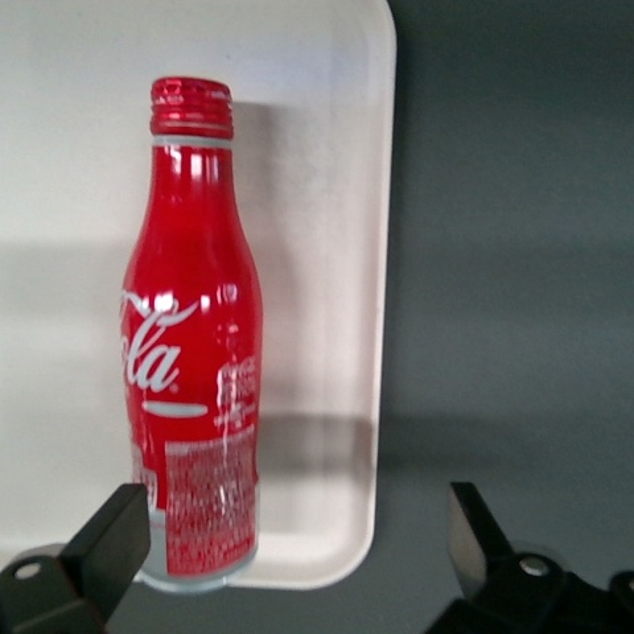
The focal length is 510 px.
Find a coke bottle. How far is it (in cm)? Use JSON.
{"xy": [189, 357], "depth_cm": 17.2}
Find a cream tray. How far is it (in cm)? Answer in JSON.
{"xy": [15, 198], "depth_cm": 21.4}
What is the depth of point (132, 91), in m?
0.20
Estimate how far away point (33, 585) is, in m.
0.09
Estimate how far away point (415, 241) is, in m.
0.21
